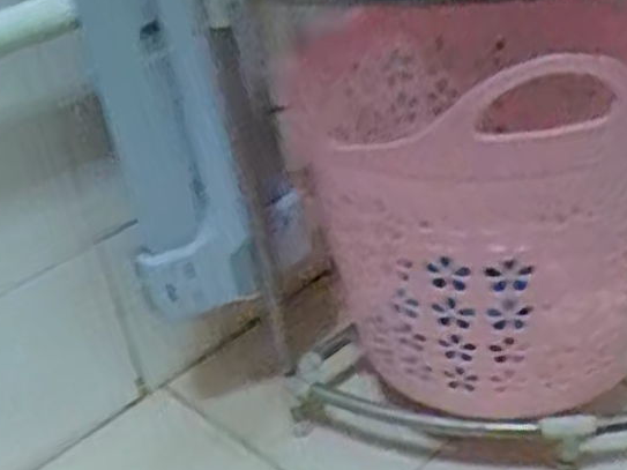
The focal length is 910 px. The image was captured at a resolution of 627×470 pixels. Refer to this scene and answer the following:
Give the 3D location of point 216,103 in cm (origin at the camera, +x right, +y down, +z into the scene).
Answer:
(-8.7, -11.8, 82.0)

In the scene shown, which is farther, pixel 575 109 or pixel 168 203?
pixel 168 203

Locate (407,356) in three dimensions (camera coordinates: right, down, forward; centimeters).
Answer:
(7.8, 10.2, 76.2)

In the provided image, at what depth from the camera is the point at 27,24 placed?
26.99 inches

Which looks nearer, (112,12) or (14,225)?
(112,12)

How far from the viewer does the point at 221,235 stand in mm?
797

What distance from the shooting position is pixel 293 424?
899 millimetres

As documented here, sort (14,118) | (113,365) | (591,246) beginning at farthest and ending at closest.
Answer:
(113,365) > (14,118) > (591,246)

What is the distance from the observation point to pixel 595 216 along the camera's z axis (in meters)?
0.631

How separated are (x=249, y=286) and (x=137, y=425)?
0.208 m

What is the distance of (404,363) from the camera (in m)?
0.772

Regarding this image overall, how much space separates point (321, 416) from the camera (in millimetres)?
899

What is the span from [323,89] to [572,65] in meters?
0.327

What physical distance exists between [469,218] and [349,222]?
0.354 ft

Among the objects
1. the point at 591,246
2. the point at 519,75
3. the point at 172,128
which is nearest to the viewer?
the point at 519,75

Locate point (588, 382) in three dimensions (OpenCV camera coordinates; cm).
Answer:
(22.8, 12.3, 75.0)

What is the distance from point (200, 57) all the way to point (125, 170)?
14.8 cm

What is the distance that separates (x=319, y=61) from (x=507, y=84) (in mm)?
290

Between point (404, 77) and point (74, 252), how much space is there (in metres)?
0.353

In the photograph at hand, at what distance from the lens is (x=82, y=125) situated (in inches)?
32.00

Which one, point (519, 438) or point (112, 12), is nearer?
point (112, 12)

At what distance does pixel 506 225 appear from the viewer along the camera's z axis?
0.621 metres

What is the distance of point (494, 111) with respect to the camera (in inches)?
21.45
